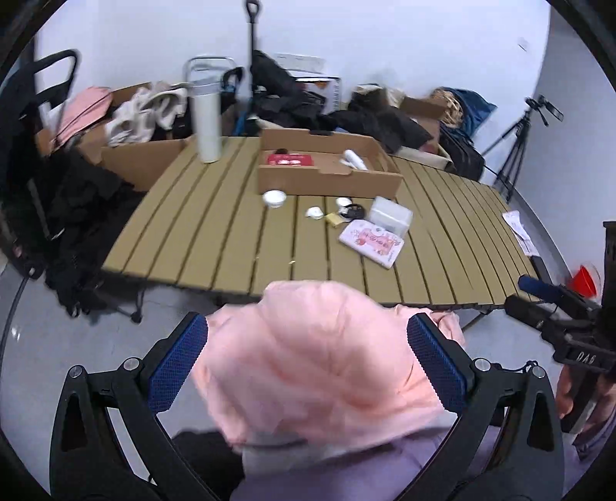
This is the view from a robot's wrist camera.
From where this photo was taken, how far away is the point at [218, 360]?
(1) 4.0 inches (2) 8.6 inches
2
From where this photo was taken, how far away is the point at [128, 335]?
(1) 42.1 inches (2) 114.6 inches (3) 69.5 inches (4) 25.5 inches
4
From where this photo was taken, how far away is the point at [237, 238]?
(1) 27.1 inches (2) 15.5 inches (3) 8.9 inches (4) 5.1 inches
2
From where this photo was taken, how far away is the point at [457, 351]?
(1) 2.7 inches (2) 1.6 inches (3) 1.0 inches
1
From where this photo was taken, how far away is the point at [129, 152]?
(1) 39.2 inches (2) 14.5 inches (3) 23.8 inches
3
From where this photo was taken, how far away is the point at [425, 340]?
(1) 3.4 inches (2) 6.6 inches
1
